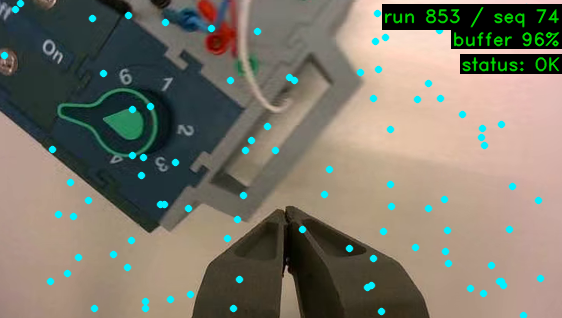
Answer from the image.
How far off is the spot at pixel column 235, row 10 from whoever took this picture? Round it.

Approx. 20 centimetres.

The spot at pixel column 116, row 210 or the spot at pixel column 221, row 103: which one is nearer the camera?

The spot at pixel column 221, row 103.

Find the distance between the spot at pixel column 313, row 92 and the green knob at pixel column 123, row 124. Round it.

Approx. 16 centimetres.

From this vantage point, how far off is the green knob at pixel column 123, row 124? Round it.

Approx. 19 centimetres.

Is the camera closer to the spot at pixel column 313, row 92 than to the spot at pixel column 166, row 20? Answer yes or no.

No.

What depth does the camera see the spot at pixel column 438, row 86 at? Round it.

Approx. 28 centimetres.

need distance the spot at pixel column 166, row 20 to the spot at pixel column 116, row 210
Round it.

Approx. 21 centimetres.

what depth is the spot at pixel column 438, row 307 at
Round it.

Approx. 31 centimetres.

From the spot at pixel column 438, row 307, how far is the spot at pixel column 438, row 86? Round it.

Approx. 20 centimetres.

